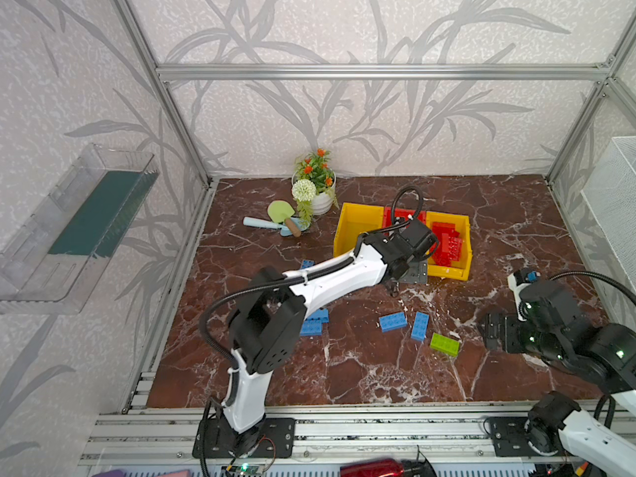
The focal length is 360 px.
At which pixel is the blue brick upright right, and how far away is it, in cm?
(418, 332), 88.1 cm
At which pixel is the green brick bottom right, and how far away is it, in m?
(440, 342), 0.866 m
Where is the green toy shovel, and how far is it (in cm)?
(278, 212), 113.6 cm
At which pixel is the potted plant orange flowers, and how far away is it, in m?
(314, 185), 1.011 m
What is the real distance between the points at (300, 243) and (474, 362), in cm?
55.8
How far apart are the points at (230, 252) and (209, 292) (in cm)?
13.2
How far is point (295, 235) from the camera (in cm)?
104.4
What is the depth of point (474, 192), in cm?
119.7
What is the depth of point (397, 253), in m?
0.640
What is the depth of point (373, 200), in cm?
117.6
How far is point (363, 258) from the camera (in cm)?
60.2
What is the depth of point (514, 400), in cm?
80.3
